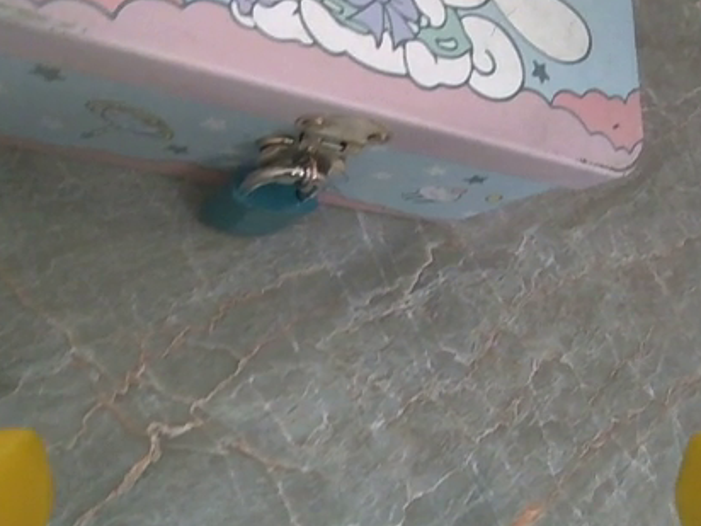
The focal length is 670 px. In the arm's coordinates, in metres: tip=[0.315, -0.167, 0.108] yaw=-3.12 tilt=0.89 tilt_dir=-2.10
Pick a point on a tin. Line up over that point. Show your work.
Tin: pixel (75, 102)
Spot straight below the gripper: (167, 436)
Offset right in the image ≈ -0.036 m
Offset up in the image ≈ 0.069 m
Image right, in the arm's axes = (cos(yaw), sin(yaw)) = (cos(-3.12), sin(-3.12)) = (-1.000, -0.022)
Image up, in the arm's axes = (-sin(yaw), cos(yaw)) = (0.022, -1.000)
Move = offset right × image right + offset up × image up = -0.036 × (-1.000, -0.022) + 0.069 × (0.022, -1.000) = (0.038, -0.068) m
New position = tip + move = (0.315, -0.167) + (0.038, -0.068) = (0.353, -0.235) m
Distance to move = √(0.038² + (-0.068)²) = 0.078 m
Already lined up (within 0.02 m)? 0.078 ≥ 0.02, so no
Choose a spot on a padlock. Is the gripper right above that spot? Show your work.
Padlock: pixel (257, 201)
Spot straight below the gripper: (167, 436)
Offset right in the image ≈ 0.013 m
Offset up in the image ≈ 0.059 m
Image right, in the arm's axes = (cos(yaw), sin(yaw)) = (cos(-3.12), sin(-3.12)) = (-1.000, -0.022)
Image up, in the arm's axes = (-sin(yaw), cos(yaw)) = (0.022, -1.000)
Move = offset right × image right + offset up × image up = 0.013 × (-1.000, -0.022) + 0.059 × (0.022, -1.000) = (-0.012, -0.059) m
New position = tip + move = (0.315, -0.167) + (-0.012, -0.059) = (0.303, -0.226) m
Distance to move = √((-0.012)² + (-0.059)²) = 0.060 m
Lined up (within 0.02 m)? 0.060 ≥ 0.02, so no
